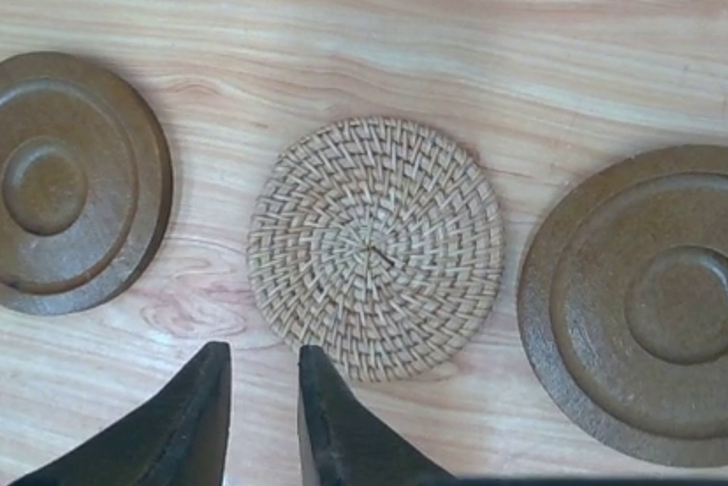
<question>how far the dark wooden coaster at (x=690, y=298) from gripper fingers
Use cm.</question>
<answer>16.4 cm</answer>
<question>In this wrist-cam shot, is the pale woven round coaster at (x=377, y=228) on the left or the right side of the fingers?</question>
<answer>Right</answer>
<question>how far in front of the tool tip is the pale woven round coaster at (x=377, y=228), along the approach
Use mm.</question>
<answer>98 mm</answer>
